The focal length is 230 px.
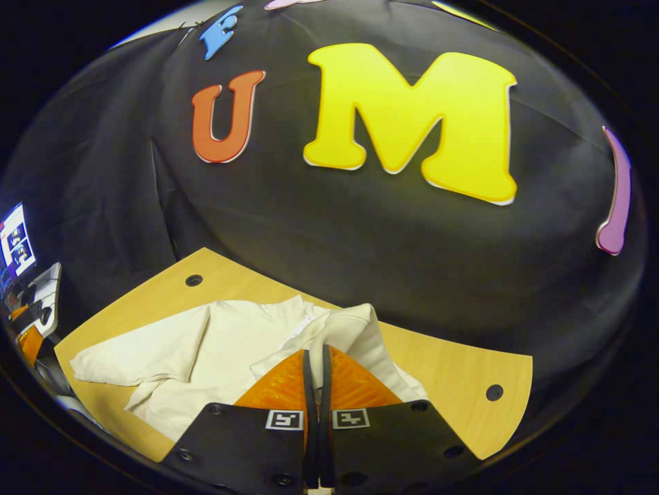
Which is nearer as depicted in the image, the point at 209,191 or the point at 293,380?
the point at 293,380

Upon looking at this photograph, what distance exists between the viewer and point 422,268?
15.73 inches

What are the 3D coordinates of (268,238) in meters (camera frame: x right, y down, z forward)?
(-0.156, -0.028, 0.552)

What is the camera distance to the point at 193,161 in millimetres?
551

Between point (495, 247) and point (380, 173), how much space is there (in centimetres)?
25.3

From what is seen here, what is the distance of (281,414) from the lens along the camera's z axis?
57 millimetres

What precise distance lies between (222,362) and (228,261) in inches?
16.24

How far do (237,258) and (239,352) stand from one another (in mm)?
381

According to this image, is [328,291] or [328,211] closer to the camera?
[328,211]

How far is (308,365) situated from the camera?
10.9 cm

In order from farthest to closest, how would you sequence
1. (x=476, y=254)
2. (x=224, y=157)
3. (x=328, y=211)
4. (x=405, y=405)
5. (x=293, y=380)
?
(x=224, y=157) > (x=328, y=211) > (x=476, y=254) > (x=293, y=380) > (x=405, y=405)

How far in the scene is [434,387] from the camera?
0.317 meters

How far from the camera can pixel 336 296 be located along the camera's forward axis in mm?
546

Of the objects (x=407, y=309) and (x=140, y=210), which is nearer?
(x=407, y=309)

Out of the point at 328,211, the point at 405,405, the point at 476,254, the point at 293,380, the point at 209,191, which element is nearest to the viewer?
the point at 405,405

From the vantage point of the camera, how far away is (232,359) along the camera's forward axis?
343mm

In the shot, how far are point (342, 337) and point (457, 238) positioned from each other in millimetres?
302

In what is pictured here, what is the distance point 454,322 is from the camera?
1.382ft

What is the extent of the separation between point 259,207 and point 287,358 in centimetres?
46.4

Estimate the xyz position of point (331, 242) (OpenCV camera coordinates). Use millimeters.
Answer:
(5, -12, 468)

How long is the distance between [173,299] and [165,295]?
0.037m

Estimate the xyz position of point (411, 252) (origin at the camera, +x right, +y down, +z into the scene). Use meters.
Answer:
(0.154, 0.010, 0.394)

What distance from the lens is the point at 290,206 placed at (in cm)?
47.2
